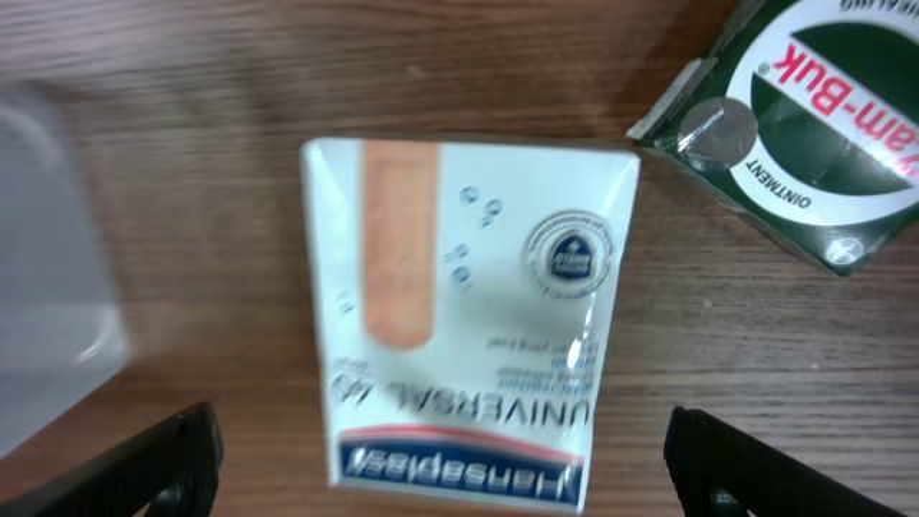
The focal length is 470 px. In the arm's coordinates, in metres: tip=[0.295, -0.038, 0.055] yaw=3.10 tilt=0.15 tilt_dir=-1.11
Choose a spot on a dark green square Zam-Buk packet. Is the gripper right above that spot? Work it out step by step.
Dark green square Zam-Buk packet: at (783, 117)
Spot straight below the gripper: (463, 359)
Error right in the picture ≈ 0.077 m
Error up in the picture ≈ 0.061 m
Picture right, in the arm's axes = (cos(yaw), sin(yaw)) = (cos(3.10), sin(3.10)) = (-0.999, 0.042)
Picture up, in the arm's axes = (-sin(yaw), cos(yaw)) = (-0.042, -0.999)
Move = error right · picture right + error up · picture up = 0.077 · (-0.999, 0.042) + 0.061 · (-0.042, -0.999) = (-0.079, -0.058) m
Goal = tip + move = (0.295, -0.038) + (-0.079, -0.058) = (0.216, -0.096) m
Length of the move = √((-0.079)² + (-0.058)²) = 0.098 m
Lined up (within 0.02 m)? 0.098 ≥ 0.02, so no
